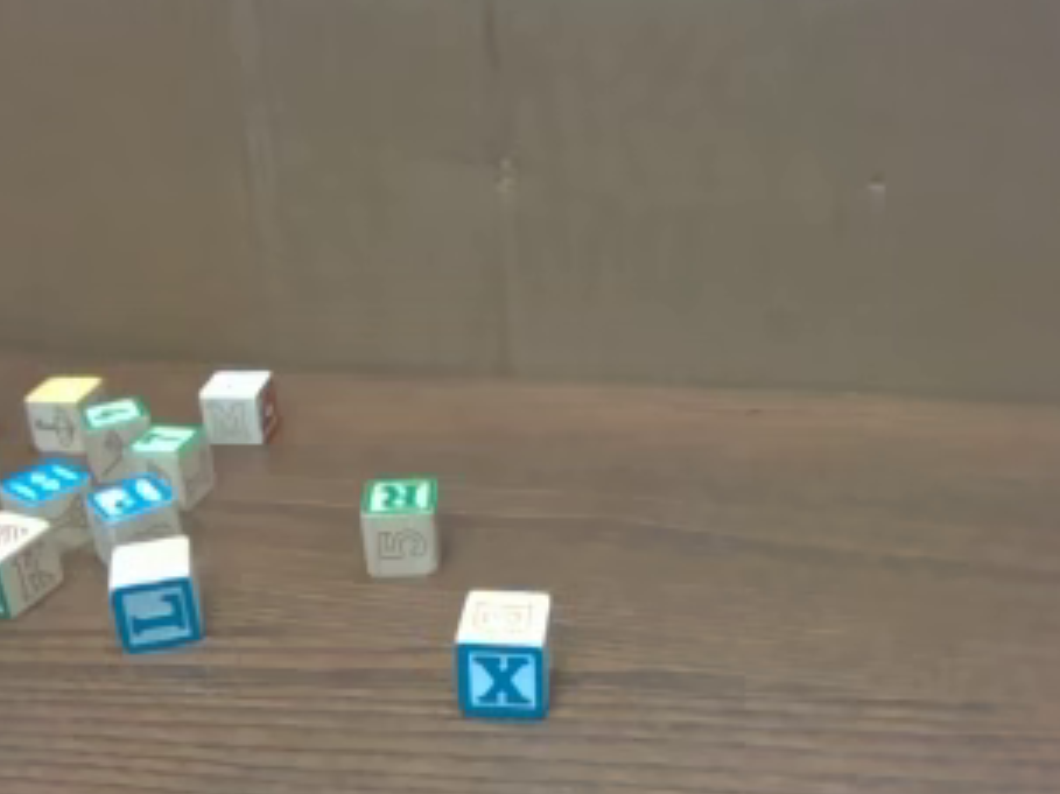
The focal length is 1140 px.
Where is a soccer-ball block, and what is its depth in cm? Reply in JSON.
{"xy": [400, 498], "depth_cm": 46.7}
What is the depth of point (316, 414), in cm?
61.9
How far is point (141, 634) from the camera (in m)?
0.43
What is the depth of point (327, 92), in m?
0.61
